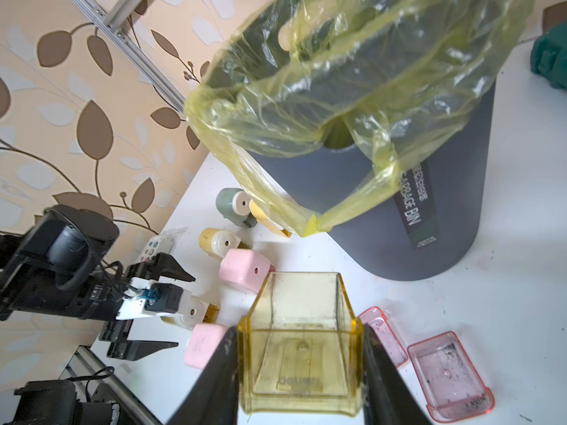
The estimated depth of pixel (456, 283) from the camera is 267 mm.
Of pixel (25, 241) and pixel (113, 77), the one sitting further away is pixel (113, 77).
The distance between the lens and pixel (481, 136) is 160 mm.
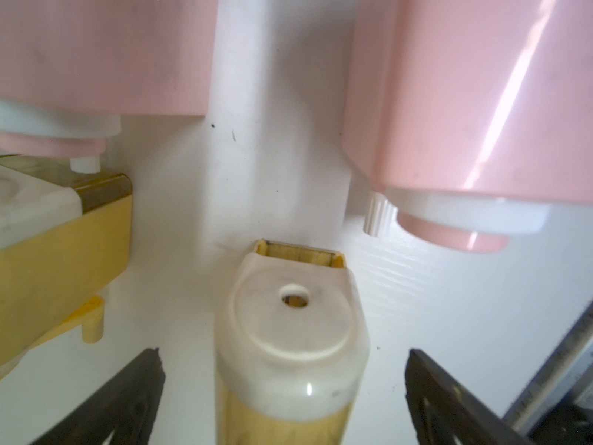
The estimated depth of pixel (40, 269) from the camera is 90 mm.
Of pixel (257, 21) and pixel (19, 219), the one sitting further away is pixel (257, 21).
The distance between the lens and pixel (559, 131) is 42 mm.
